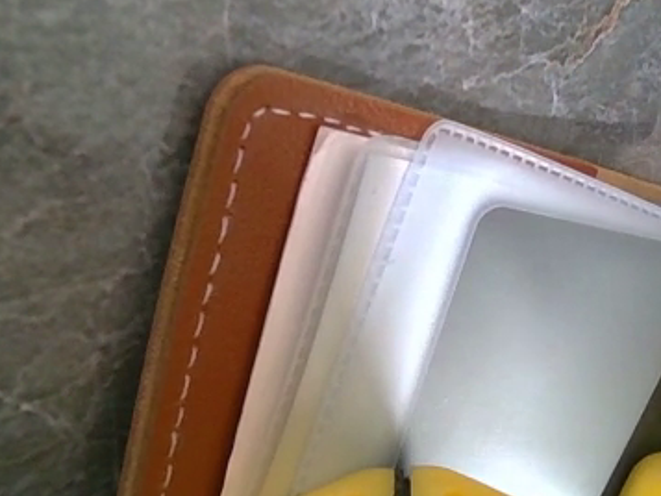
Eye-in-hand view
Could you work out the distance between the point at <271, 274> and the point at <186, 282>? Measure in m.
0.008 meters
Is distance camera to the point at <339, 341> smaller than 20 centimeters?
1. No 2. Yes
2
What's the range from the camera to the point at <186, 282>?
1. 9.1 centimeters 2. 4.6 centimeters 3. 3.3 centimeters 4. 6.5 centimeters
4
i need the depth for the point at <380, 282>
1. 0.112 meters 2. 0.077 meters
2
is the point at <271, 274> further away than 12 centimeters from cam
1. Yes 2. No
2
